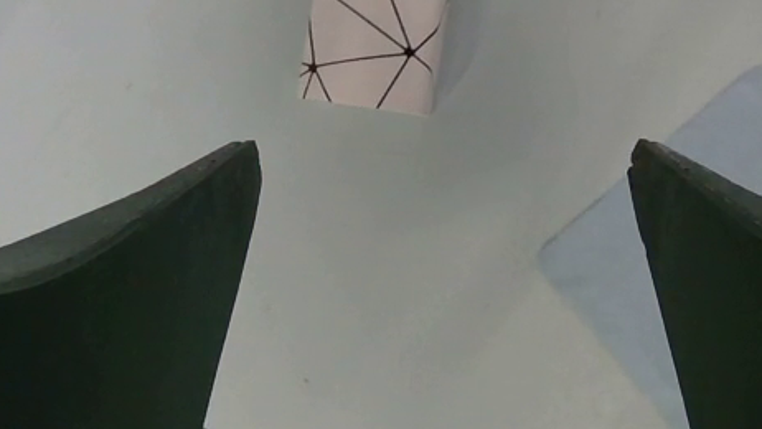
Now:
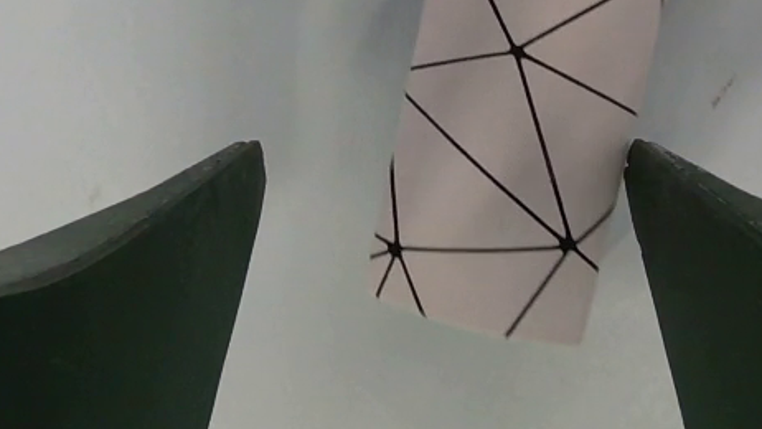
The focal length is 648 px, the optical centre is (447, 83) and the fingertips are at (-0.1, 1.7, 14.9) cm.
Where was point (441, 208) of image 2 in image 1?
[339, 40]
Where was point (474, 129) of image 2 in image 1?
out of view
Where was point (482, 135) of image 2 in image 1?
out of view
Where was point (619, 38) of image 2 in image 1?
out of view
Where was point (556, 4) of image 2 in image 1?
out of view
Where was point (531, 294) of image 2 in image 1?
[391, 81]
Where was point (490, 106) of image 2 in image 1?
out of view
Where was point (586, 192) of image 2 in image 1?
[418, 22]
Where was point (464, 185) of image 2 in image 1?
[350, 25]
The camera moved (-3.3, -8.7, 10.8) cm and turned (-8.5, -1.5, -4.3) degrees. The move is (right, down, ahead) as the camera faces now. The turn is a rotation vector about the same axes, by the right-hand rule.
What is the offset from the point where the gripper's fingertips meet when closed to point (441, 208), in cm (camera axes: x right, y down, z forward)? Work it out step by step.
Match in image 1: (339, 40)
Lens distortion: small
Without the rotation = (339, 40) rotated by (8.5, 1.5, 4.3) degrees = (361, -65)
Disparity in y = -65 − 208 = -273 px
Pixels from centre = -65 − 83 = -148 px
Depth = (focal length × move down − pixels from centre × move ahead) / disparity = (648 × (-8.7) − (-148) × 10.8) / (-273) = (-5637.6 − (-1598.4)) / (-273) = -4039.2 / (-273) = 14.8 cm
Right of the camera = (x − centre x) × depth / focal length = (441 − 447) × 14.8 / 648 = -0.1 cm
Down from the camera = (y − centre y) × depth / focal length = (208 − 83) × 14.8 / 648 = 2.9 cm
Offset = (right, down, depth) − fingertips = (-0.1, 2.9, 14.8) − (-0.1, 1.7, 14.9) = (0.0, 1.2, -0.1) cm
Between the fingers? yes
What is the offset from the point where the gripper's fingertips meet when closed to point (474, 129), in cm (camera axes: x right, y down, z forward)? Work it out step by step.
Match in image 1: out of view, so can't triangulate
Depth ≈ 14.5 cm
Right of the camera = (x − centre x) × depth / focal length = (474 − 447) × 14.5 / 648 = 0.6 cm
Down from the camera = (y − centre y) × depth / focal length = (129 − 83) × 14.5 / 648 = 1.0 cm
Offset = (right, down, depth) − fingertips = (0.6, 1.0, 14.5) − (-0.1, 1.7, 14.9) = (0.7, -0.7, -0.4) cm
Between the fingers? yes
